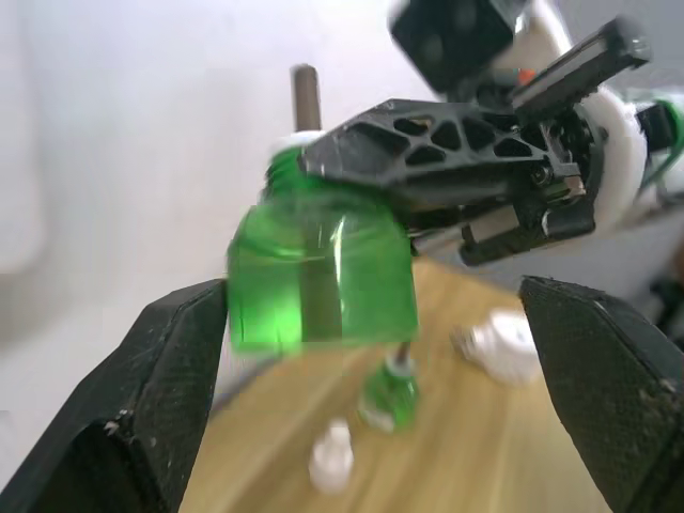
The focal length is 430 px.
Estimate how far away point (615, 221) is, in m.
0.149
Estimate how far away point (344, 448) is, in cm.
26.4
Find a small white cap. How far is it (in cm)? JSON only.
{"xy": [331, 464], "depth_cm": 25.8}
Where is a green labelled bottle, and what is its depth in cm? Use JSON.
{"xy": [322, 278], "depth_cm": 9.1}
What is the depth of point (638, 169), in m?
0.141
